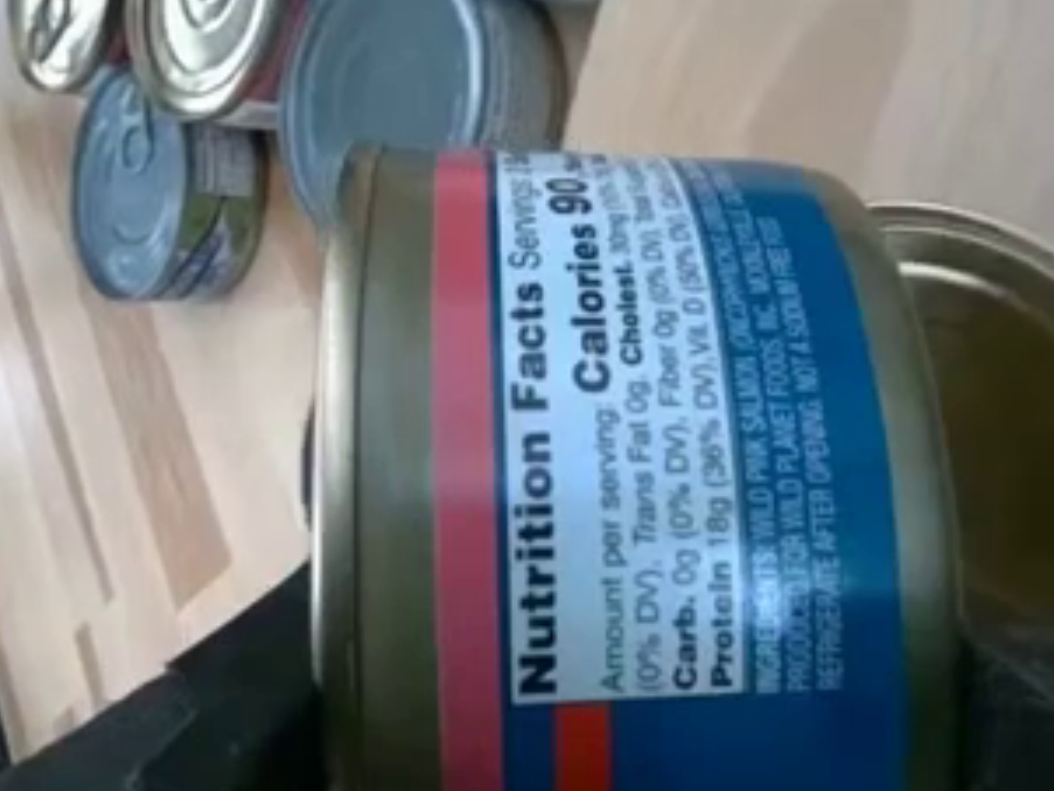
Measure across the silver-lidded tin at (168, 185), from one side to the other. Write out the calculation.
Real size ≈ 6.2 cm
Edge pixels: (162, 298), (173, 120)
Apparent size = √((173 − 162)² + (298 − 120)²) = 178 px
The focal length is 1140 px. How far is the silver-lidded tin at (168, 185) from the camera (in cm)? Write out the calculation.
Distance from the camera = focal length × real size ÷ apparent size = 1140 × 6.2 ÷ 178 = 39.7 cm
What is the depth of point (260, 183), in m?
0.404
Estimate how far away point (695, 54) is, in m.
0.229
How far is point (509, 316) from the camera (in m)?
0.080
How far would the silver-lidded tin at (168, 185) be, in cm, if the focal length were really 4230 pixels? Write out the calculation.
Distance from the camera = focal length × real size ÷ apparent size = 4230 × 6.2 ÷ 178 = 147.3 cm
